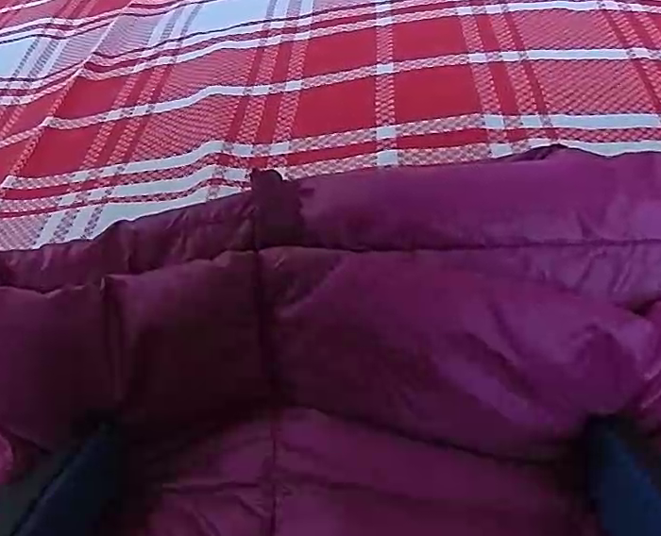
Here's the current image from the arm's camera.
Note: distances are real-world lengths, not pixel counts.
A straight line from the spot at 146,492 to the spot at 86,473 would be 1.3 cm long.
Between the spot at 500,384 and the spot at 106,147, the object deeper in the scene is the spot at 106,147.
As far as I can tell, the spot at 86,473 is 9.2 cm from the camera.
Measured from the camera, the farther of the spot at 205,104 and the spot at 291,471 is the spot at 205,104.
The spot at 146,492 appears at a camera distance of 10.0 cm.
